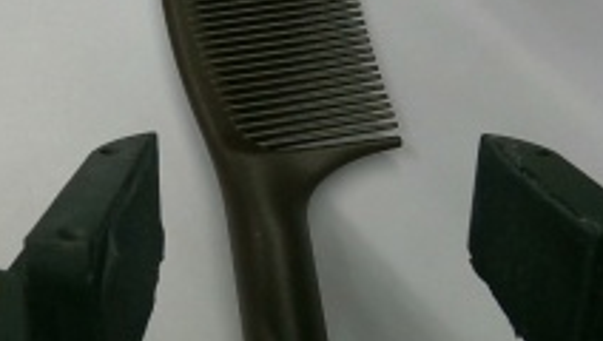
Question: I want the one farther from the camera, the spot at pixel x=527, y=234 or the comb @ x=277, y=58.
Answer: the comb @ x=277, y=58

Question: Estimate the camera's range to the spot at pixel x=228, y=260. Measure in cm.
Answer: approx. 15.2 cm

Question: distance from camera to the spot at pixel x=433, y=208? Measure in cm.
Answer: approx. 15.4 cm

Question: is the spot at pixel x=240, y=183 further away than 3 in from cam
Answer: yes

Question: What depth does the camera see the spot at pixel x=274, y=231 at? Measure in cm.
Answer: approx. 14.9 cm

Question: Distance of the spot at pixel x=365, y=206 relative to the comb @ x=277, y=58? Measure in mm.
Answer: approx. 44 mm

